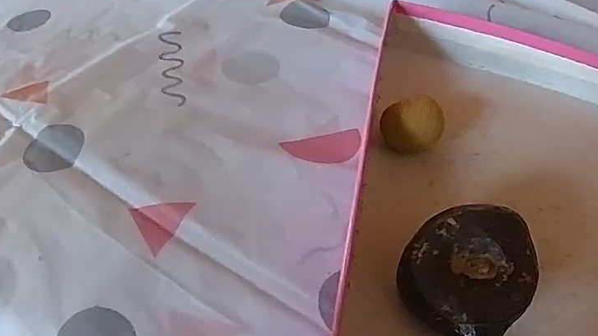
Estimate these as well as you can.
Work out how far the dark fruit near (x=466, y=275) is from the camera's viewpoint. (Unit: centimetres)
Around 15.9 centimetres.
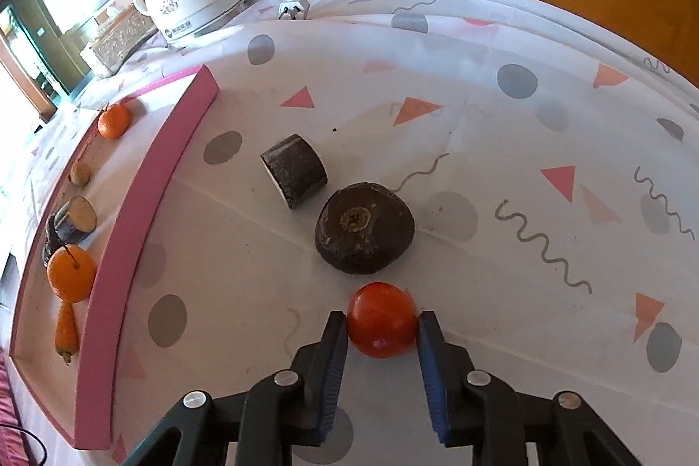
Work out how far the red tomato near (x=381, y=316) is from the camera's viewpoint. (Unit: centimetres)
Around 11.4 centimetres.
